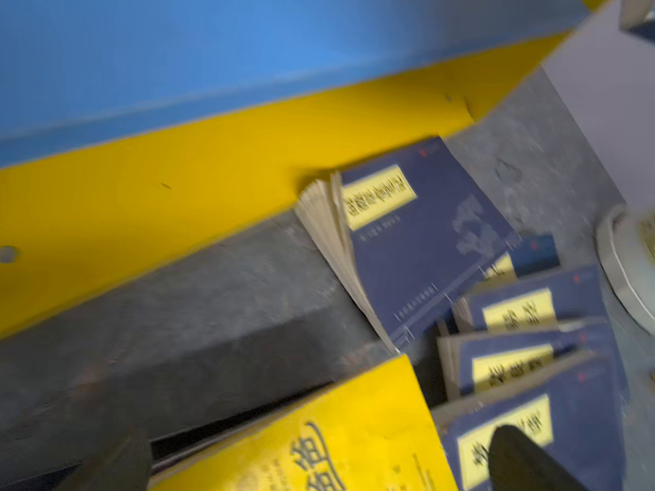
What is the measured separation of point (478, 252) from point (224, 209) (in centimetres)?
22.3

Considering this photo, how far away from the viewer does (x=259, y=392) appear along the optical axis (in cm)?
22.6

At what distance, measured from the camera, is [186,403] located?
0.676 feet

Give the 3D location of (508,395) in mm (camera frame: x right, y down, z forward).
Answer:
(123, 96, 253)

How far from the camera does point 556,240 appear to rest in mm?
433

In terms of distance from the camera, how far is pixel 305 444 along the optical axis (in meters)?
0.165

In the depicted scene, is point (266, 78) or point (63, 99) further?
point (266, 78)

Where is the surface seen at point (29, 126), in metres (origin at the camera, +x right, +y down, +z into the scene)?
(-0.076, -0.028, 0.088)

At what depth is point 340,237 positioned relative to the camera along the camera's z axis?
0.266 m

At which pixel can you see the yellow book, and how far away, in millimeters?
(309,483), 162 millimeters

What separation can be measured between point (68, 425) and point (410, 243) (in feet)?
0.824

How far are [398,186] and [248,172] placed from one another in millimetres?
131

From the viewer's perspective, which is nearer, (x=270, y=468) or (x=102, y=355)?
(x=270, y=468)

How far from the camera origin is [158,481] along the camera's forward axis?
135 mm

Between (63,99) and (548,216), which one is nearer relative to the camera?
(63,99)

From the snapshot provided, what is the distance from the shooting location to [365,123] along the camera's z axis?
1.141 feet

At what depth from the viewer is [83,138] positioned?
0.327 ft
